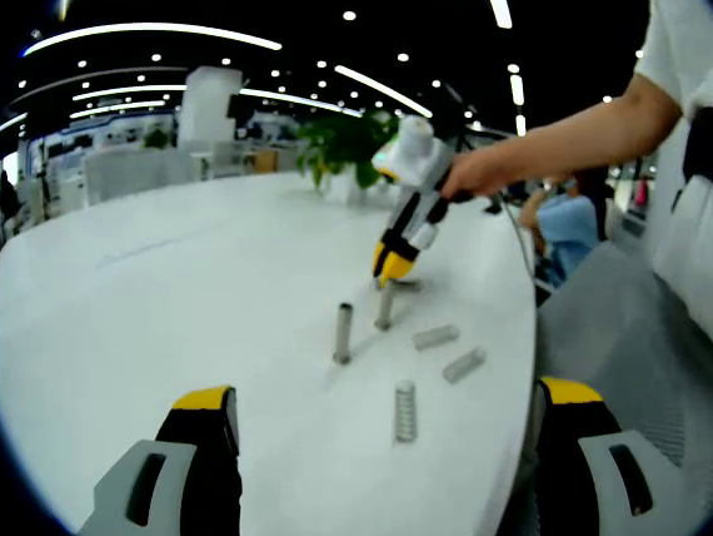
(1) What's the z-distance of the springs seen at <404, 410> from the camera? (in cm) Answer in JSON.
Solution: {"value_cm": 18.5}
(2) Let me know how far beyond the point at <200, 407> the point at <288, 318> sits along the viewing direction. (in cm) Answer in JSON.
Solution: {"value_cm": 20.0}
(3) Depth reading at the point at <215, 351>? (in cm) Answer in JSON.
Solution: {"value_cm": 21.4}
(4) For this image, determine the depth of the point at <273, 403>. (in cm) Answer in JSON.
Solution: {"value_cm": 17.8}
(5) Calculate the distance from the springs seen at <404, 410> to the point at <498, 462>. (in cm) Answer in JSON.
Solution: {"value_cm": 8.8}
